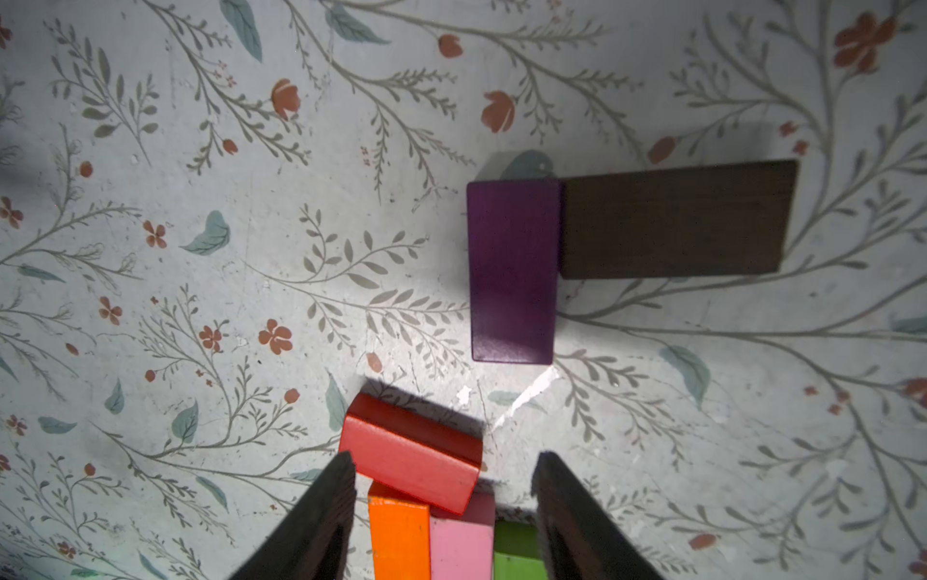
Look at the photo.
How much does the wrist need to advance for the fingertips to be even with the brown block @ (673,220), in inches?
Approximately 1 inch

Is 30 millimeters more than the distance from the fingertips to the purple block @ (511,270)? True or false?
False

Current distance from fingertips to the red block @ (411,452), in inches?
Approximately 2 inches

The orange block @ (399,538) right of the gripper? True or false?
False

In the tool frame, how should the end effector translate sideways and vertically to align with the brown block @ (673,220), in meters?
Right: 0.06 meters; up: 0.06 meters

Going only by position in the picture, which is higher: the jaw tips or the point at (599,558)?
The jaw tips

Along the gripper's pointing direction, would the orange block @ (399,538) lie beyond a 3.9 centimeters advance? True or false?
False

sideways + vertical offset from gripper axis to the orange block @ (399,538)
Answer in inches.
Left: 1 inch; down: 3 inches

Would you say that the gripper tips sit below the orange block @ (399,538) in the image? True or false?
False

